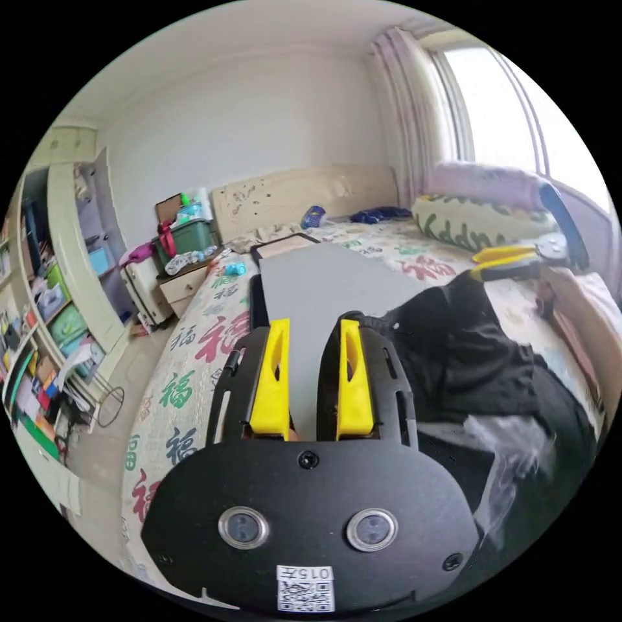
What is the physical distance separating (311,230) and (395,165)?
1733 millimetres

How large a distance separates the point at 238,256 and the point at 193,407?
4.963 ft

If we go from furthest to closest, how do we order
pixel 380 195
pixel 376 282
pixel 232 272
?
pixel 380 195 → pixel 232 272 → pixel 376 282

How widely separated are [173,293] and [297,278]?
1.59 m

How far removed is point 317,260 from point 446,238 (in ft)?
3.28

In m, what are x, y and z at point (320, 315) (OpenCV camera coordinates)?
(0.022, -0.007, 0.560)

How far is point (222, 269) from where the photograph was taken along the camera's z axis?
1292mm

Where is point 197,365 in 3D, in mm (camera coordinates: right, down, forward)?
(-346, 144, 467)

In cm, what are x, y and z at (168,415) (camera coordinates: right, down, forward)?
(-36.7, 24.8, 33.0)

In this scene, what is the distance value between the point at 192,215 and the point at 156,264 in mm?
763

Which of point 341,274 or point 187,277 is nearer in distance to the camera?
point 341,274

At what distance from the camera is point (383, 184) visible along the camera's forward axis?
213.9 cm

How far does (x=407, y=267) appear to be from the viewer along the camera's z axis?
0.76 m

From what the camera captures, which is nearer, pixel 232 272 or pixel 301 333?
pixel 301 333

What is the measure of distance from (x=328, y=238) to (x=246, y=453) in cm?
159.1

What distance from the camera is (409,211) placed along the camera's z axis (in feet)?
6.64

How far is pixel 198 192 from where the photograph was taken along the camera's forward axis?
161.5 cm

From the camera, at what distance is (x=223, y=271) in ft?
4.04

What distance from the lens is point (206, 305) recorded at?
0.81m

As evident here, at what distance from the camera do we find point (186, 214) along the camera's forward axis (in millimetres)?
1512

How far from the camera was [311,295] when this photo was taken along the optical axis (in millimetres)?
678

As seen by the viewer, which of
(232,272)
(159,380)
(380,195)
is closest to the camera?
(159,380)
